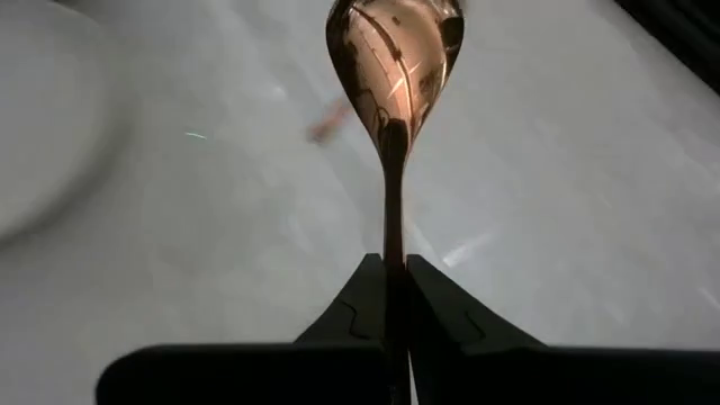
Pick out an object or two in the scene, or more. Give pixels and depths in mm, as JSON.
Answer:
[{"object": "copper spoon", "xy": [395, 51], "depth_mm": 106}]

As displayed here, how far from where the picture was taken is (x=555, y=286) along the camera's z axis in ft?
0.69

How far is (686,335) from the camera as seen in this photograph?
0.20m

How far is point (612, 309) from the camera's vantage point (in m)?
0.20

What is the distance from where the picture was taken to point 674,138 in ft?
0.78

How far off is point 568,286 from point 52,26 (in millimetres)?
392

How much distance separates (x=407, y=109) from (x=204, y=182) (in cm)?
18.1

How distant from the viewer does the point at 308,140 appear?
9.79 inches

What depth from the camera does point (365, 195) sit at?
23.4 cm

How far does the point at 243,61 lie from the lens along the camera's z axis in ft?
0.89

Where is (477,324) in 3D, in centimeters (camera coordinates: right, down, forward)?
(2.1, 2.1, 6.4)

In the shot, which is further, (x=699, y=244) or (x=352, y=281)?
(x=699, y=244)

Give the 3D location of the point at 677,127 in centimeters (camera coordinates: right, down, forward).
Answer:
(21.0, -5.1, 23.9)

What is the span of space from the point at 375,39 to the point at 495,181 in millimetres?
155

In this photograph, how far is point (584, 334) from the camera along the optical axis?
0.660 ft

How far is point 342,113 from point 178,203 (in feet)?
0.41

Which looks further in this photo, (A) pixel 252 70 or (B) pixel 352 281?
(A) pixel 252 70

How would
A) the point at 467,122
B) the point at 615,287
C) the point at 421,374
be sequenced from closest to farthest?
1. the point at 421,374
2. the point at 615,287
3. the point at 467,122
